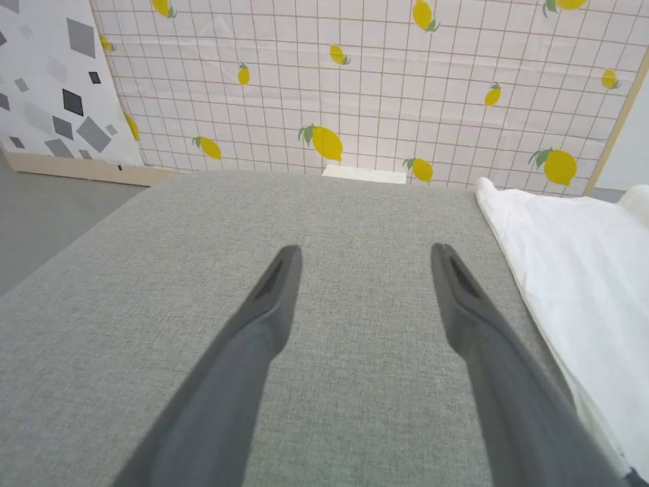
- Where along the depth axis is the surface at (320, 418), counting from the camera in cm? Number only.
= 17.2
- What's the distance between the surface at (572, 44) and the surface at (201, 47) in cm? Number only.
= 83.4
- Need the farther of the surface at (620, 62) and the surface at (568, 233) from the camera.
= surface at (620, 62)
- Any idea how far the surface at (614, 109) is from the surface at (568, 233) in cm? Number only.
= 63.7
- how far is the surface at (343, 66) from the surface at (620, 62) in real life
I need it in cm. Number only.
= 59.2
- what depth is the surface at (572, 44) at
I need it in cm. Number only.
= 62.1
